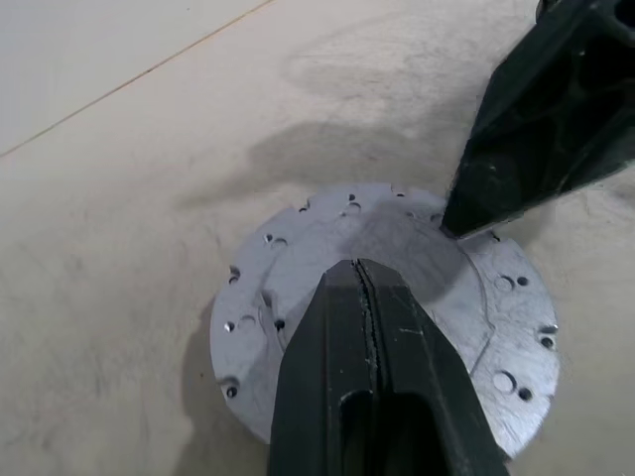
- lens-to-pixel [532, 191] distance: 9.9 cm.
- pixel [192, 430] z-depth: 12.2 cm.
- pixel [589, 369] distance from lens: 12.2 cm.
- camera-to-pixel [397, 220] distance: 11.8 cm.
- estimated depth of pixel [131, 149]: 21.1 cm.
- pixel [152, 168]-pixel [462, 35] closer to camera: Pixel [152, 168].
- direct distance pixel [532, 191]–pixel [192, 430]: 12.0 cm.
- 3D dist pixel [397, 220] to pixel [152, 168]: 14.0 cm.
